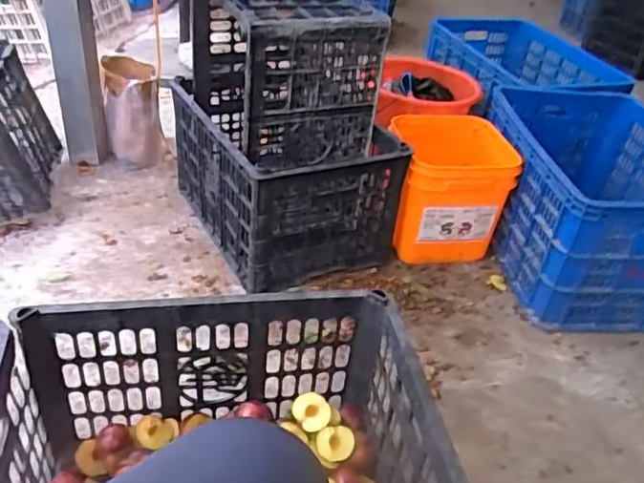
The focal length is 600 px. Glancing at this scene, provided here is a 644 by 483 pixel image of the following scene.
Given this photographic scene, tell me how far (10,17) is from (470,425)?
83.47 inches

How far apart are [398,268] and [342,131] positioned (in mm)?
325

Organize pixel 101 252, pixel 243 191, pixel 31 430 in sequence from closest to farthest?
pixel 31 430 → pixel 243 191 → pixel 101 252

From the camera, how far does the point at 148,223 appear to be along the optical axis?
138.3 cm

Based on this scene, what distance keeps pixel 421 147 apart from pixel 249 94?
49.0cm

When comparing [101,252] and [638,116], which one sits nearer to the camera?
[101,252]

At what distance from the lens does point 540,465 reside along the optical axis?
963 millimetres

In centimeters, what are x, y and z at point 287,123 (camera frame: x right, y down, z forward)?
(-6.7, -22.6, 115.5)

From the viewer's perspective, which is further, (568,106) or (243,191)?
(568,106)

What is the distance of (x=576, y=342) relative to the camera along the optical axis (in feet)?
3.922

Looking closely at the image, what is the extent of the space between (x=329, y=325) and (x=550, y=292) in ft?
1.865

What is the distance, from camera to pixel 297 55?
1.099 metres

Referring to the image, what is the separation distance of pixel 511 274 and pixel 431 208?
0.251m

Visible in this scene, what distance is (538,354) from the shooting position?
3.814ft

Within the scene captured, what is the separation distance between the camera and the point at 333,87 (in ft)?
3.853

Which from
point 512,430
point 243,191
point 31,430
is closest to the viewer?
point 31,430

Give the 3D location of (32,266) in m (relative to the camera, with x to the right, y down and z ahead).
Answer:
(-0.582, 0.051, 1.212)

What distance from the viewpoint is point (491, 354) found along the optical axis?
3.786 ft

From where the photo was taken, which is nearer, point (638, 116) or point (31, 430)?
point (31, 430)

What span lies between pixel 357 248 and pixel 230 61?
0.506 metres

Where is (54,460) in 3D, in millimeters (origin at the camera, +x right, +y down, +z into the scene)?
(-367, 302, 830)

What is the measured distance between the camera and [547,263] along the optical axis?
117.2 centimetres

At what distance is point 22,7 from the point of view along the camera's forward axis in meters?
2.137
